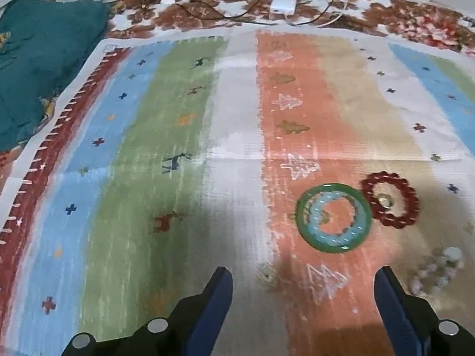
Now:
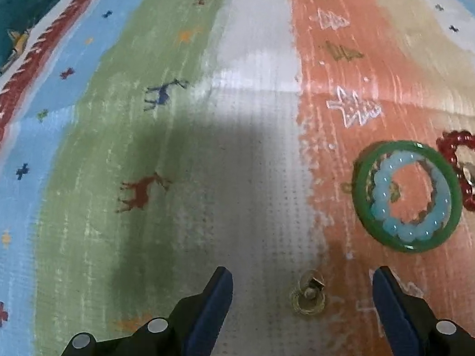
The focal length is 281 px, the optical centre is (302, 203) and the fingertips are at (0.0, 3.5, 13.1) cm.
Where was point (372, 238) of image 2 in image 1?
[309, 245]
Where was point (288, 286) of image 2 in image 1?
[254, 272]
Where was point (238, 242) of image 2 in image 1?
[225, 249]
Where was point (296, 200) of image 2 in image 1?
[260, 225]
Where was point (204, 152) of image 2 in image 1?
[204, 199]
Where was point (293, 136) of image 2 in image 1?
[258, 188]
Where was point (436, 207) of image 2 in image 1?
[356, 224]
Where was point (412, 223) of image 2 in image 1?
[337, 235]
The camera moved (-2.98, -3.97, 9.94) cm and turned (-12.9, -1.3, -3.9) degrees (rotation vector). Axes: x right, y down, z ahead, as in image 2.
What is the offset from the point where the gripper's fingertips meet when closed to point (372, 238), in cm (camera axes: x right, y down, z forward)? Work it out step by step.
Match in image 1: (309, 245)
Lens distortion: small
Corrected for the turn = (309, 245) rotated by (12.9, 1.3, 3.9) degrees = (315, 182)
Shift in x = 315 - 372 = -57 px
Pixels from centre = 315 - 302 = 13 px
Depth = (focal length * move right - pixels from centre * move ahead) / shift = (281 * (-2.98) - 13 * 9.94) / (-57) = (-837.38 - 129.22) / (-57) = -966.6 / (-57) = 17.0 cm
Right of the camera ~ 4.4 cm
Down from the camera ~ 2.2 cm
From the fingertips = (right, down, depth) - fingertips = (4.4, 2.2, 17.0) - (0.0, 3.5, 13.1) = (4.4, -1.3, 3.9) cm
Between the fingers? no
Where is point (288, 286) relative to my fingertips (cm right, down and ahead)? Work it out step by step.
Match in image 1: (254, 272)
Lens distortion: small
Corrected for the turn = (254, 272) rotated by (12.9, 1.3, 3.9) degrees = (259, 204)
Shift in y = 204 - 286 = -82 px
Pixels from centre = 204 - 203 = 1 px
Depth = (focal length * move down - pixels from centre * move ahead) / shift = (281 * (-3.97) - 1 * 9.94) / (-82) = (-1115.57 - 9.94) / (-82) = -1125.51 / (-82) = 13.7 cm
Right of the camera = (x - centre x) * depth / focal length = (288 - 302) * 13.7 / 281 = -0.7 cm
Down from the camera = (y - centre y) * depth / focal length = (286 - 203) * 13.7 / 281 = 4.0 cm
From the fingertips = (right, down, depth) - fingertips = (-0.7, 4.0, 13.7) - (0.0, 3.5, 13.1) = (-0.7, 0.5, 0.6) cm
Between the fingers? maybe
